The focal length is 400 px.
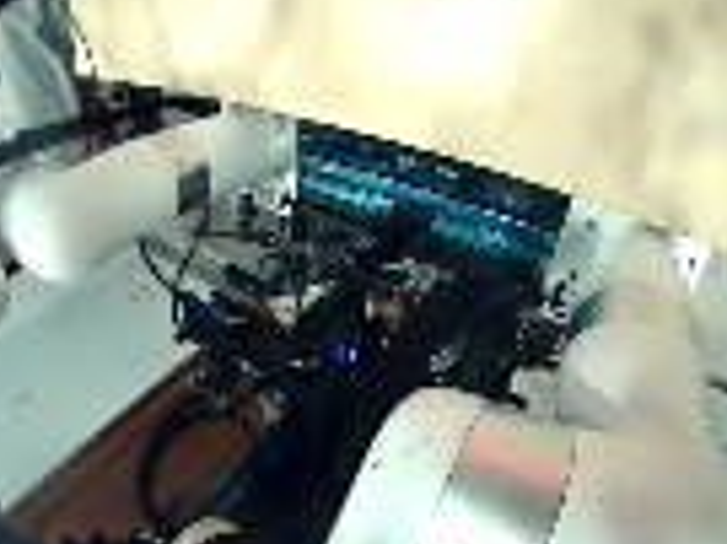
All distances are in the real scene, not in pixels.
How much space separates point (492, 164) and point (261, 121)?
0.282 meters

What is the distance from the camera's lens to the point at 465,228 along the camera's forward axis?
0.434 m

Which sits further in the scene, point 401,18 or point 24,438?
point 24,438

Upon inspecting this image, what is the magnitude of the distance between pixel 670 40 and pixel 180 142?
446mm

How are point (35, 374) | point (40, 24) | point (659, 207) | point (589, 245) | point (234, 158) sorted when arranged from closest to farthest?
1. point (659, 207)
2. point (589, 245)
3. point (234, 158)
4. point (40, 24)
5. point (35, 374)

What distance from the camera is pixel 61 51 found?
923 mm

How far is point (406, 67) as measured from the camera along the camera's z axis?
325 millimetres

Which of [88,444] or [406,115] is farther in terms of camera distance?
[88,444]

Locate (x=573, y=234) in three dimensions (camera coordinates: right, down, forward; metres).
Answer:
(0.200, -0.034, 0.357)

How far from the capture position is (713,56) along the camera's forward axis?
0.642 ft

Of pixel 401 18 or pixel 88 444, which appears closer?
pixel 401 18

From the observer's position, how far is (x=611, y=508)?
0.392 ft

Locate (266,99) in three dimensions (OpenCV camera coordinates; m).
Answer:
(-0.109, -0.191, 0.423)

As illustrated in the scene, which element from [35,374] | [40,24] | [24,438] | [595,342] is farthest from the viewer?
[35,374]

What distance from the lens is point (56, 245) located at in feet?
0.956

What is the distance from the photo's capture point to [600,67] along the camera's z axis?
24.5cm

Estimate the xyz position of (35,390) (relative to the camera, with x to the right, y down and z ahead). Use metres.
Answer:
(-1.398, 0.522, 1.409)

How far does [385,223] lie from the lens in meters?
0.485

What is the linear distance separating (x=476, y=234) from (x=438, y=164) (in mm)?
86

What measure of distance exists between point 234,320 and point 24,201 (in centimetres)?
21.4

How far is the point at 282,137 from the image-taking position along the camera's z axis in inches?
18.83

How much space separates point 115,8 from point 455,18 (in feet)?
1.717

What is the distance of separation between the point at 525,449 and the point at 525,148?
24.3cm
